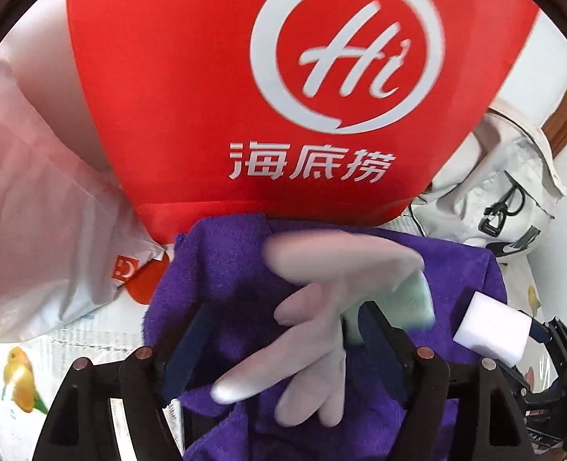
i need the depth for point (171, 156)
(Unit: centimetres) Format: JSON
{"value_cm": 10.6}
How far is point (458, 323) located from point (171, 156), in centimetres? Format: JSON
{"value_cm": 28.2}
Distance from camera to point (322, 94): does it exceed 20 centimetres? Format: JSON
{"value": false}
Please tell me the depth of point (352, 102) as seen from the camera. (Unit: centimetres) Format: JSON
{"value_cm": 9.3}
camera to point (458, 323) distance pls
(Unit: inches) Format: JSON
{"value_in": 7.3}
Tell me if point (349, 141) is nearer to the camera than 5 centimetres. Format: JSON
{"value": false}
